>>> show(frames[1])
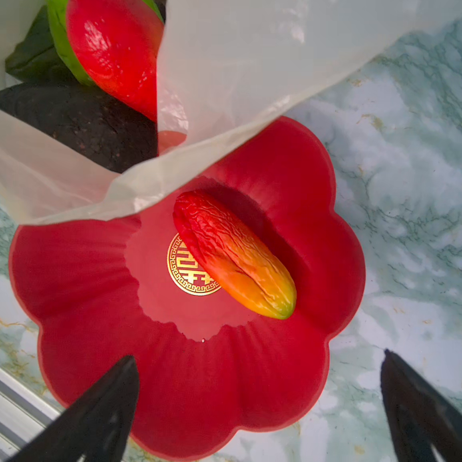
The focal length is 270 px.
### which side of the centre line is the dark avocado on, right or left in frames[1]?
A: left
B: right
A

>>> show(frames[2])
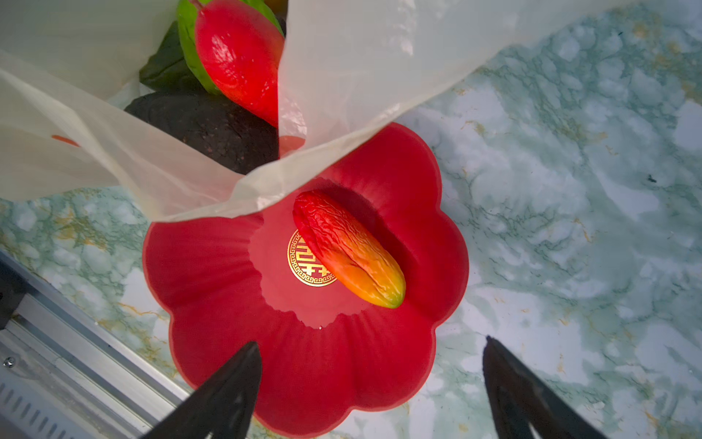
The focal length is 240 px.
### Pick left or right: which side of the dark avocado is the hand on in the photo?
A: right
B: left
A

